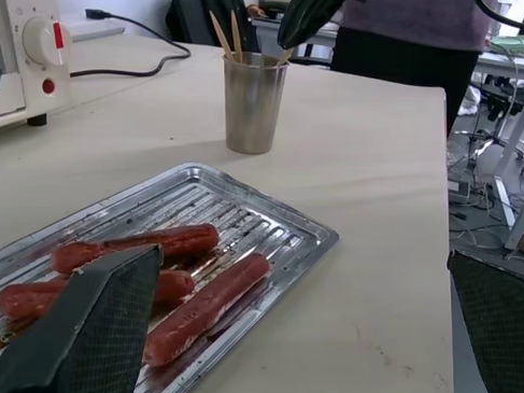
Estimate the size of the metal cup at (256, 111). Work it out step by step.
Physical span ≈ 9.6 cm
Edge pixels: (256, 54), (256, 153)
Span in the image = 153 - 54 = 99 px
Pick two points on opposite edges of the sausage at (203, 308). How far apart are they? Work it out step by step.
Physical span ≈ 1.7 cm
Edge pixels: (193, 296), (215, 321)
Span in the image = √((215 - 193)² + (321 - 296)²) = 33 px
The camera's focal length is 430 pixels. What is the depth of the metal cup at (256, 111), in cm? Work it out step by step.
Depth = focal length · physical span / span in the image = 430 · 9.6 / 99 = 41.7 cm
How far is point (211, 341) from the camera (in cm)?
20.9
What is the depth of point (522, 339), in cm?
7.4
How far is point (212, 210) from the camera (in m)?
0.309
